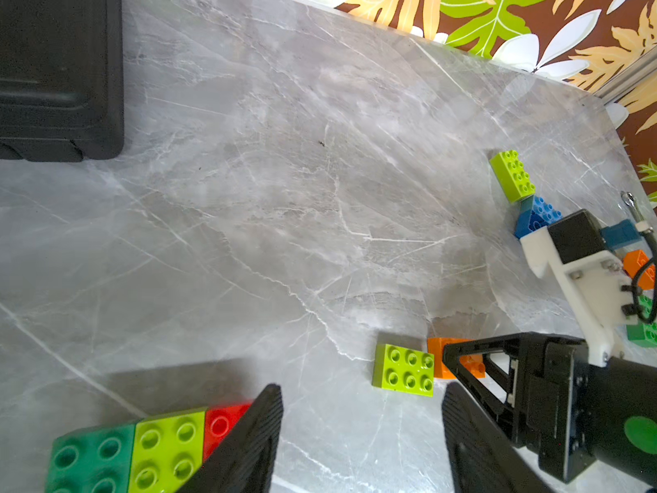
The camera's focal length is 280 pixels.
Which way, left or right, should the robot turn its wrist to bring the orange lego brick located at (442, 372) to the middle of the picture?
Answer:
Right.
Does the orange lego brick located at (442, 372) appear somewhere other than left of the photo's centre?
Answer:
Yes.
